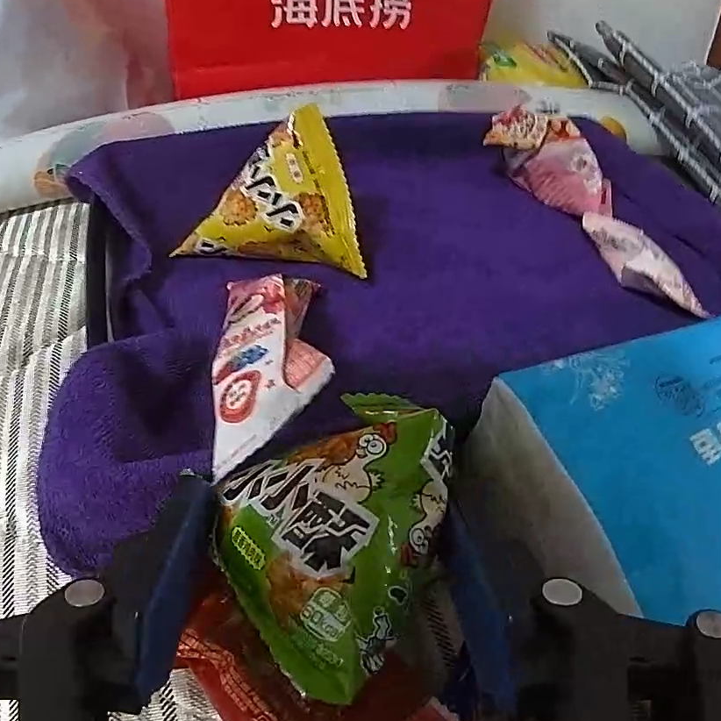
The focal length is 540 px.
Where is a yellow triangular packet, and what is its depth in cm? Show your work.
Pixel: (282, 206)
Edge pixels: (270, 258), (287, 118)
Span in the image = √((287 - 270)² + (258 - 118)²) = 141 px
True span ≈ 6.0 cm
Distance = focal length × true span / span in the image = 540 × 6.0 / 141 = 23.0 cm
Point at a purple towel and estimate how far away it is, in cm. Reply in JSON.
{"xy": [463, 267], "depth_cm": 24.5}
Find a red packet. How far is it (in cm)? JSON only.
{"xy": [242, 681], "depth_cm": 10.3}
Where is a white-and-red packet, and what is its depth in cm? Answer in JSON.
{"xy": [257, 374], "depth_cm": 12.8}
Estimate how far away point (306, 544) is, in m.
0.10
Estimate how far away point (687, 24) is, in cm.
46.8
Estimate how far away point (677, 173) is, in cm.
37.0
